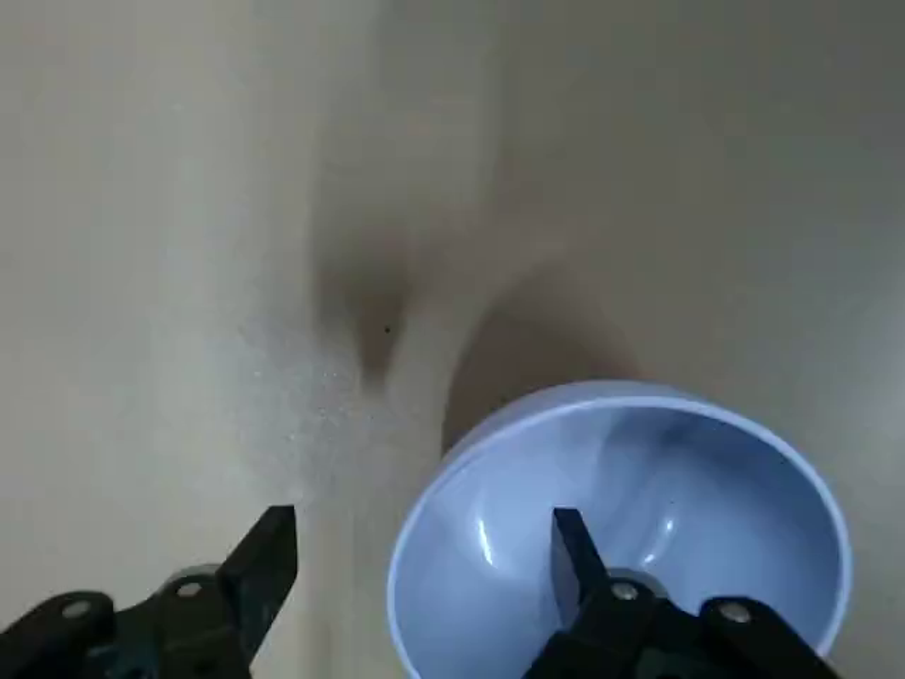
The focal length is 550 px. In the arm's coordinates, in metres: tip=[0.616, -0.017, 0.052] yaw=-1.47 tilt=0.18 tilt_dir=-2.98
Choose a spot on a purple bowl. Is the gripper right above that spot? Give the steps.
Purple bowl: at (622, 508)
Going straight down, the gripper lands at: (434, 430)
Offset right in the picture ≈ 0.072 m
Offset up in the picture ≈ -0.026 m
Picture right, in the arm's axes = (cos(yaw), sin(yaw)) = (cos(-1.47), sin(-1.47)) = (0.101, -0.995)
Picture up, in the arm's axes = (-sin(yaw), cos(yaw)) = (0.995, 0.101)
Move = offset right · picture right + offset up · picture up = 0.072 · (0.101, -0.995) + (-0.026) · (0.995, 0.101) = (-0.019, -0.074) m
Target = tip + move = (0.616, -0.017) + (-0.019, -0.074) = (0.597, -0.091) m
Distance to move = √((-0.019)² + (-0.074)²) = 0.076 m
Lined up (within 0.02 m)? 0.076 ≥ 0.02, so no
